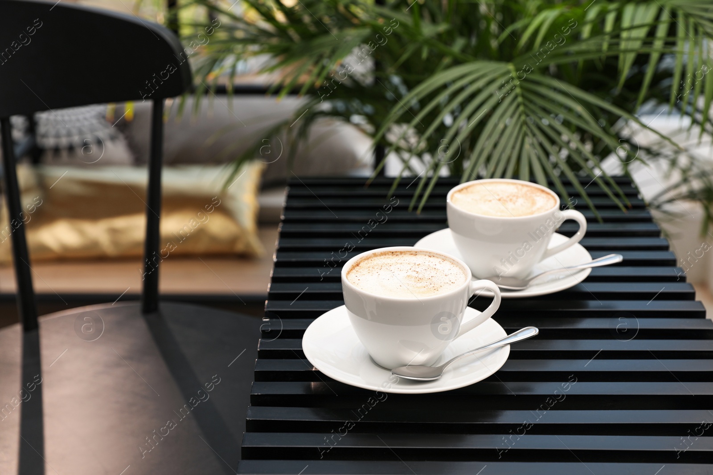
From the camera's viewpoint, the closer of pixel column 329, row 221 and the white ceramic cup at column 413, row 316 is the white ceramic cup at column 413, row 316.
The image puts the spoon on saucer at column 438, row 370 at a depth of 722 mm.
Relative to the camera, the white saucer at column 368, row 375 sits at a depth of 721 mm.
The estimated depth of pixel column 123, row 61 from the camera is 1137 mm.
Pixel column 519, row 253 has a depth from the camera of 832 mm.
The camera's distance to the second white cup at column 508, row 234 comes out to 823 mm.
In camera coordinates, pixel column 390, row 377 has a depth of 720 mm.
